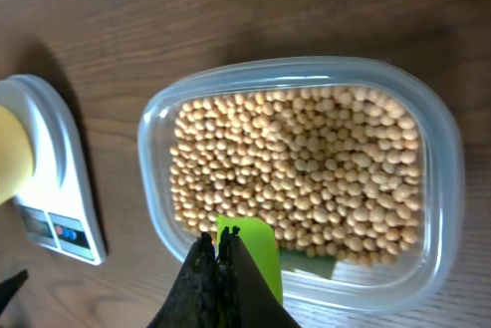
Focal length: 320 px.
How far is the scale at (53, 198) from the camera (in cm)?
37.3
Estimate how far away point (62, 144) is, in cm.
33.1
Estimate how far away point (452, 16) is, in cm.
16.2
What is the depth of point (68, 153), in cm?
33.5
